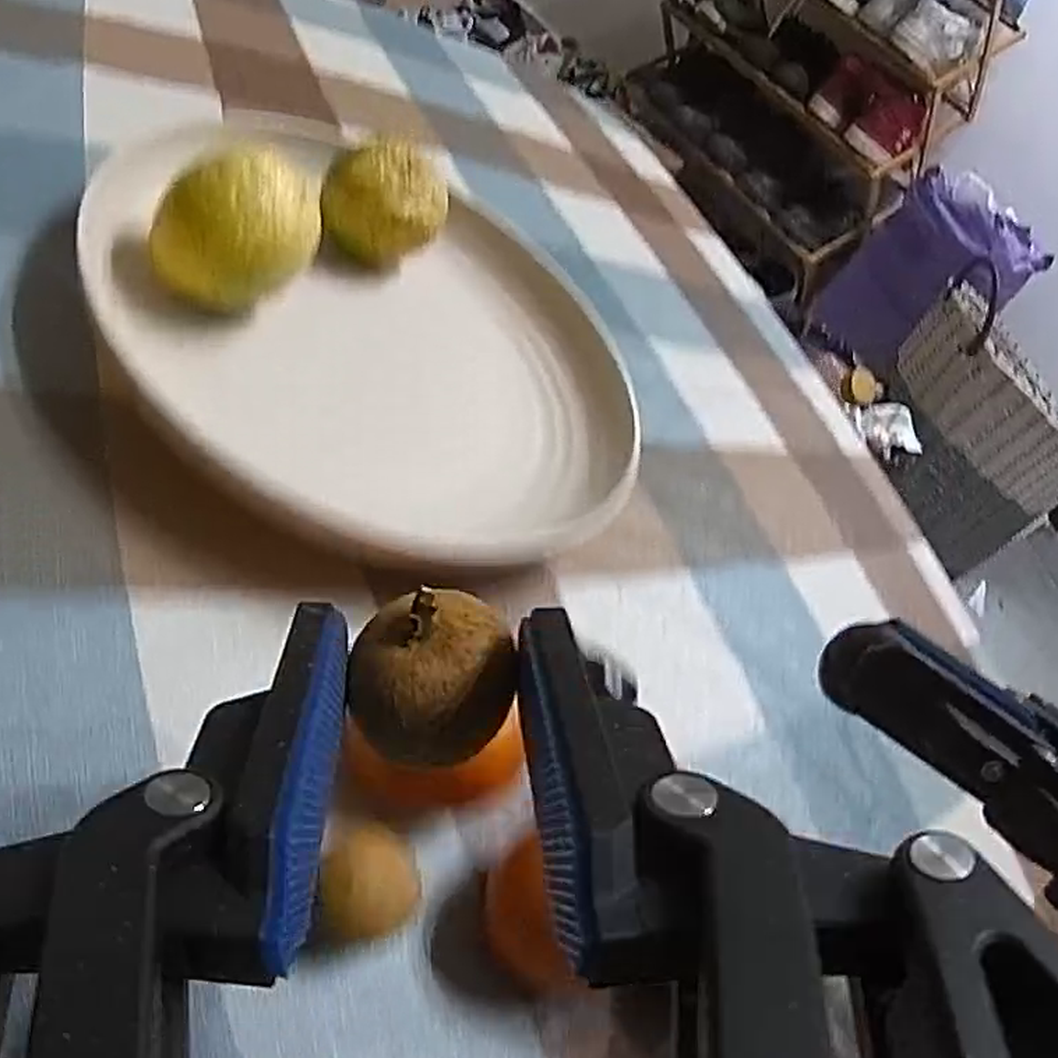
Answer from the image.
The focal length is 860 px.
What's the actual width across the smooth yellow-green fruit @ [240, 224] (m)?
Looks like 0.053 m.
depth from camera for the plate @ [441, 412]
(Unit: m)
Roughly 0.289 m from the viewpoint.
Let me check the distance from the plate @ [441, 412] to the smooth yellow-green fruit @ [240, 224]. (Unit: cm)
It's about 9.4 cm.
